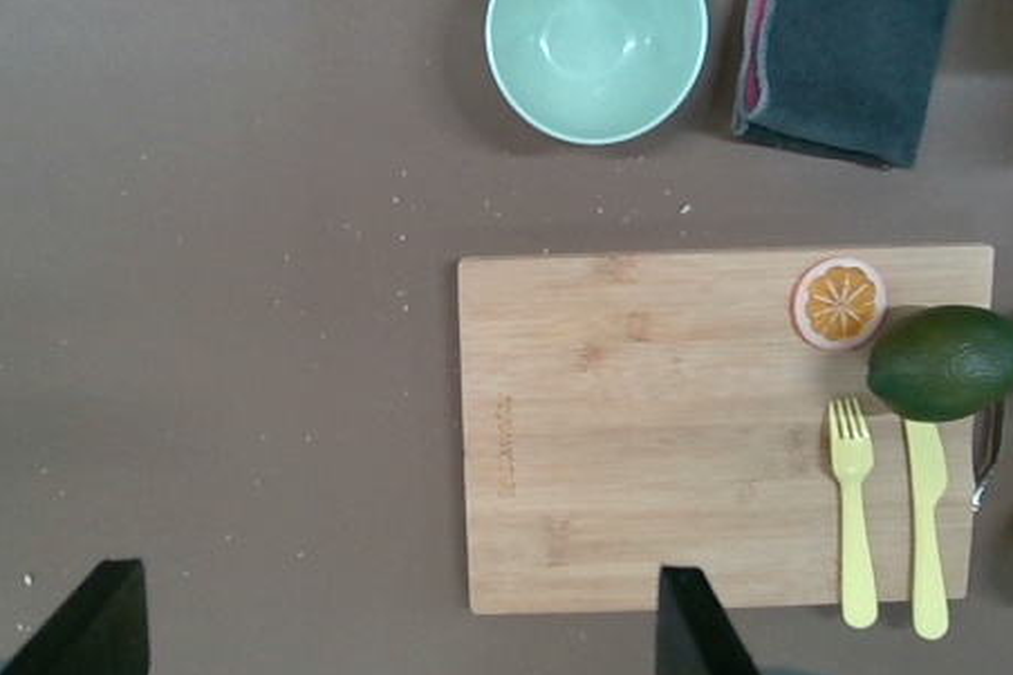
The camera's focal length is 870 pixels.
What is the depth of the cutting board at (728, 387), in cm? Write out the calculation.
Real span ≈ 23.7 cm
Opposite edges: (724, 252), (735, 607)
Apparent span = sqrt((735 - 724)^2 + (607 - 252)^2) = 355 px
Distance = focal length * real span / apparent span = 870 * 23.7 / 355 = 58.1 cm
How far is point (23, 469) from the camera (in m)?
0.574
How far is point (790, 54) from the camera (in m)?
0.494
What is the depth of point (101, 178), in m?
0.538
